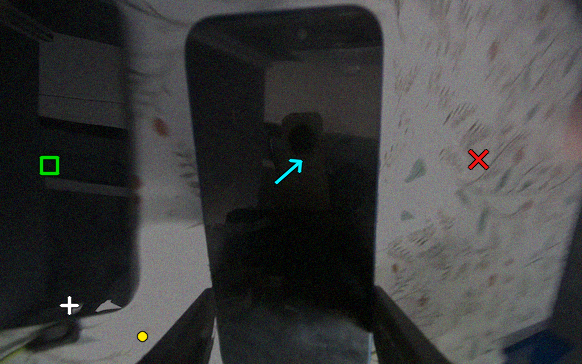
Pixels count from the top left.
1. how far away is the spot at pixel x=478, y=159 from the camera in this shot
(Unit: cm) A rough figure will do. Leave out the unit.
21
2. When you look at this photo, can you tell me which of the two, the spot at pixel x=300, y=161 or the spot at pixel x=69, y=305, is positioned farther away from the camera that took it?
spot at pixel x=69, y=305
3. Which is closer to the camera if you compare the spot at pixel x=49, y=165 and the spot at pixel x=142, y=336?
spot at pixel x=49, y=165
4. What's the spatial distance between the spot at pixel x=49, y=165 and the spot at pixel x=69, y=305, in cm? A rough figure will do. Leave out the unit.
7
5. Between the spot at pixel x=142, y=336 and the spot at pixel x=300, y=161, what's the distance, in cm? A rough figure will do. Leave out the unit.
14
